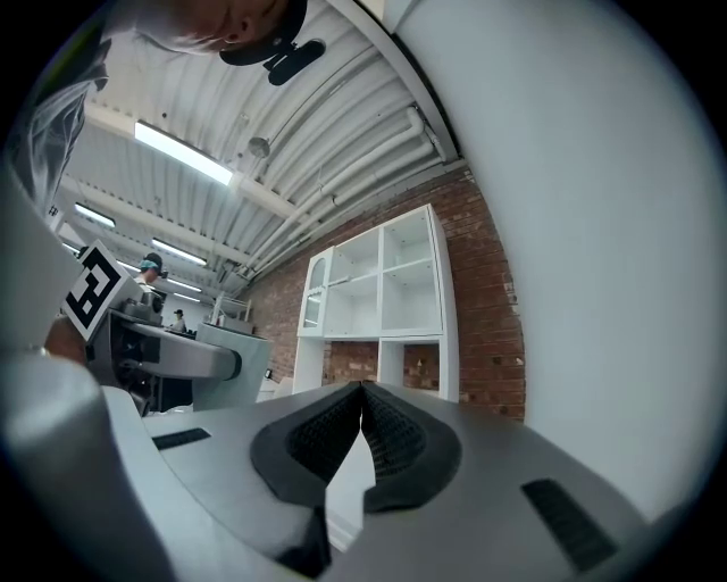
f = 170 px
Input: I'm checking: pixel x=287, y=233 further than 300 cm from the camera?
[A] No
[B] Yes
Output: [A]
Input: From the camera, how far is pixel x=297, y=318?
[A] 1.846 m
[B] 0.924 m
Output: [A]
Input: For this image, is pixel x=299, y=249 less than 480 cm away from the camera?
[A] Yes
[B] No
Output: [A]
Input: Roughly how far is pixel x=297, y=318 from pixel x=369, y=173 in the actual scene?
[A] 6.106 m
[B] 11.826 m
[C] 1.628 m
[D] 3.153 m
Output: [C]
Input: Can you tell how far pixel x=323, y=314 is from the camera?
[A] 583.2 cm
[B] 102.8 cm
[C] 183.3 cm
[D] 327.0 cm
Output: [B]
